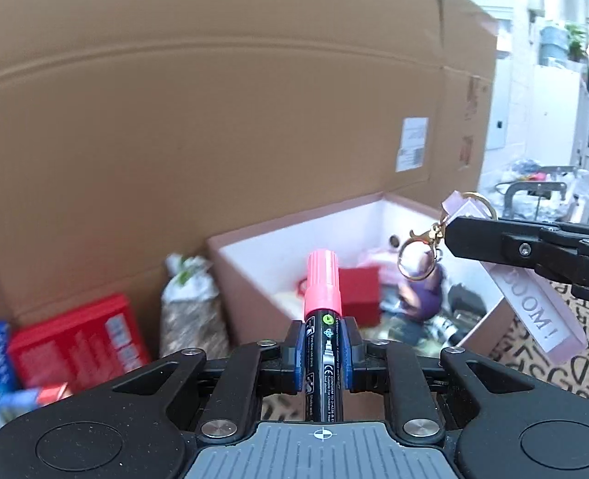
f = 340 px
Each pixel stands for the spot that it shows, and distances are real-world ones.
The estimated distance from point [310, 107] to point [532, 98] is 1.17 m.
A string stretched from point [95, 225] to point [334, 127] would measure 0.30 m.
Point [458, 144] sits 0.66 m from the camera.
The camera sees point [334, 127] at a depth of 0.43 m.
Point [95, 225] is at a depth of 0.29 m.
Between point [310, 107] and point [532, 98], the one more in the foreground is point [310, 107].
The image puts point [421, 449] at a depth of 0.05 m.
